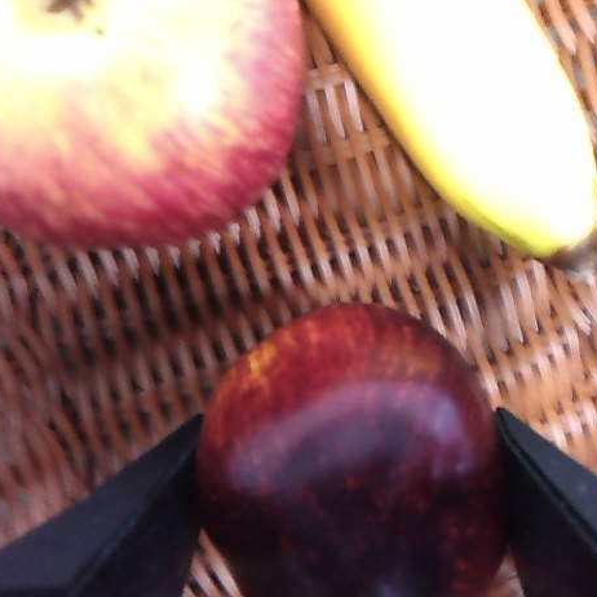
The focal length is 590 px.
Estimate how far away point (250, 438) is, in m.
0.093
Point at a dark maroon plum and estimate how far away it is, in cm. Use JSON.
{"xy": [350, 480], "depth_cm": 9.3}
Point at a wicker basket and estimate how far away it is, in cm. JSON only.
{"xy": [73, 357], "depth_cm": 14.5}
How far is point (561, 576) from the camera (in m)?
0.090
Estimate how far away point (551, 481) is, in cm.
9.1
